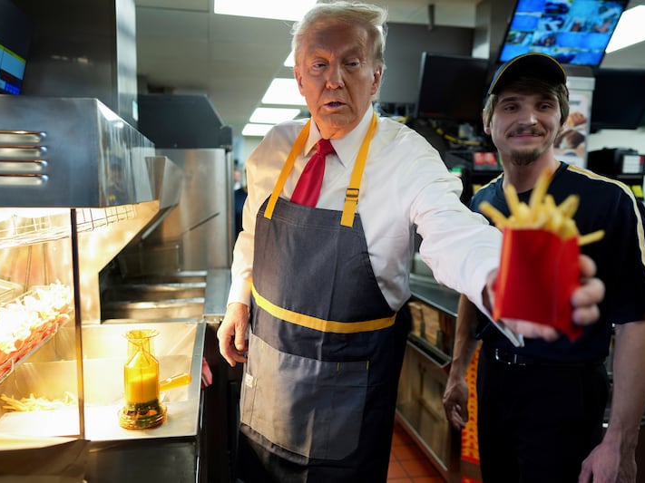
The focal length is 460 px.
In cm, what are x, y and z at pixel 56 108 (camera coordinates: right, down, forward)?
(-47, -24, 82)

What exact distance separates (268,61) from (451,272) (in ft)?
17.9

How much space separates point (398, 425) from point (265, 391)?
257 cm

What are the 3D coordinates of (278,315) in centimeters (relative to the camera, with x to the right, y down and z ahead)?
(-13, 22, 135)

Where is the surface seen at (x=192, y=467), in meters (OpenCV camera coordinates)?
(-0.33, 0.57, 1.18)

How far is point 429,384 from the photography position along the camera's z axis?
3059 millimetres

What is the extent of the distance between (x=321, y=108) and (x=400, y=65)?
2880 mm

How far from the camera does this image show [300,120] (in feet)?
5.17

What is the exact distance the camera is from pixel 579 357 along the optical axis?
142cm

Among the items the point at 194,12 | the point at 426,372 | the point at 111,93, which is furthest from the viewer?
the point at 194,12

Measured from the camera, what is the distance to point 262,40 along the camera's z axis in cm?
498

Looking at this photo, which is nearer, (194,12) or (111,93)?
(111,93)

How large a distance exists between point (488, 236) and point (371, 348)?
21.2 inches

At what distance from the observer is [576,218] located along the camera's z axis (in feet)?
4.73

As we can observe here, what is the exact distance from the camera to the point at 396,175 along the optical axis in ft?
4.22

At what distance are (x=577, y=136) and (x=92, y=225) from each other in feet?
10.8

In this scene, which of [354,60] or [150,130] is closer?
[354,60]

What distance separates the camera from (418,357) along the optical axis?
3.14 m

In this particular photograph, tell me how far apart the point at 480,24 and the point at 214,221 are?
2.69 m

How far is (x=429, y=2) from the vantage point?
4.05m

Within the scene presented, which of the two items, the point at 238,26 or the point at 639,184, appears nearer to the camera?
the point at 639,184

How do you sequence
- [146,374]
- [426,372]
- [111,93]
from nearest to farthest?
[146,374] → [111,93] → [426,372]

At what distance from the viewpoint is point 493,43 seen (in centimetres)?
358
